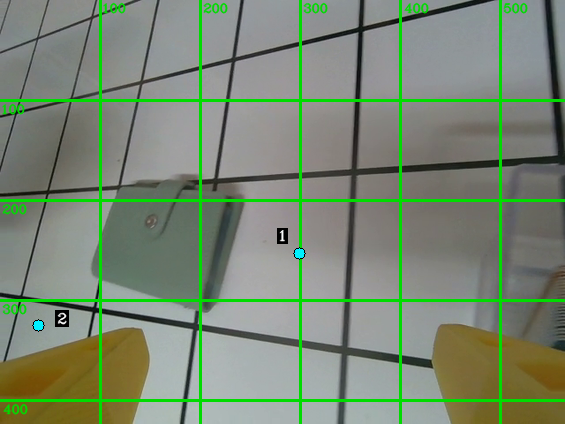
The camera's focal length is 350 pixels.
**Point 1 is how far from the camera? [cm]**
20.9cm

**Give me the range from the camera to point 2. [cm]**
29.4cm

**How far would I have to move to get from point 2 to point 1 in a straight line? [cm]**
24.4cm

